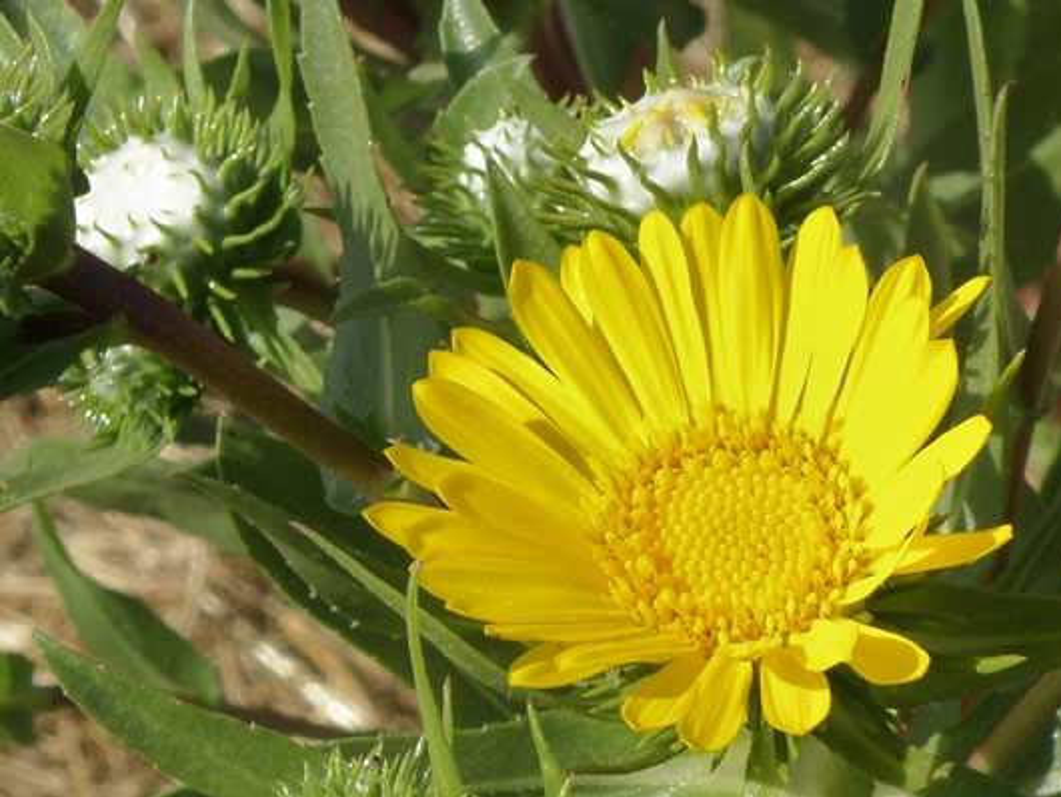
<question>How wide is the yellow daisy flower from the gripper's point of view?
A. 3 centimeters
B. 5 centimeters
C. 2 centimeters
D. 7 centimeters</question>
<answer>A</answer>
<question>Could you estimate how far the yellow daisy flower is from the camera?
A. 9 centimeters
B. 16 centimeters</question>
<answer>B</answer>
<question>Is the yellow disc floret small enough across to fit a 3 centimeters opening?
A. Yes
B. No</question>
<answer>A</answer>
